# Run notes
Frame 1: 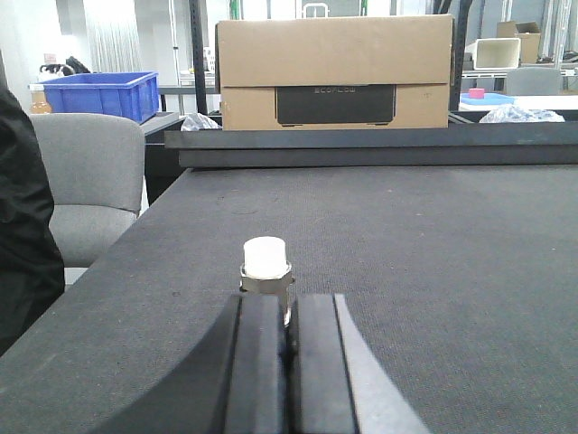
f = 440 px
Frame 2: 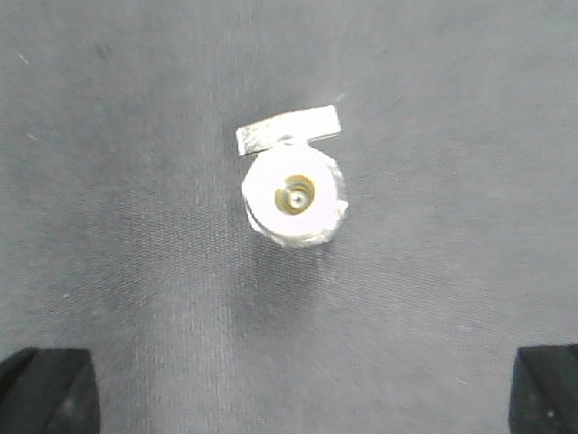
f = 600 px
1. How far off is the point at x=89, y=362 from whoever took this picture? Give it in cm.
11.1 centimeters
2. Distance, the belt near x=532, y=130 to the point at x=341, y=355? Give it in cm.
14.6 centimeters
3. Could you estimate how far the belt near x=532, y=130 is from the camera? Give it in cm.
29.7 centimeters
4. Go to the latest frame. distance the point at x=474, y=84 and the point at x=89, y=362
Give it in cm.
24.6 centimeters
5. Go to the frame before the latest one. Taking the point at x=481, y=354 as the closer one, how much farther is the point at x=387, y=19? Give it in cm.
54.6 centimeters
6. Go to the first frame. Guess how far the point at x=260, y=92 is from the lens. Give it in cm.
92.3 centimeters
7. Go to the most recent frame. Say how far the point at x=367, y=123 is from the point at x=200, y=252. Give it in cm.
10.7 centimeters
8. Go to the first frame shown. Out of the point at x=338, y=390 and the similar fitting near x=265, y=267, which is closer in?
the point at x=338, y=390
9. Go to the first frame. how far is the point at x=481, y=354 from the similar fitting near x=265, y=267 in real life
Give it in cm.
18.1 centimeters
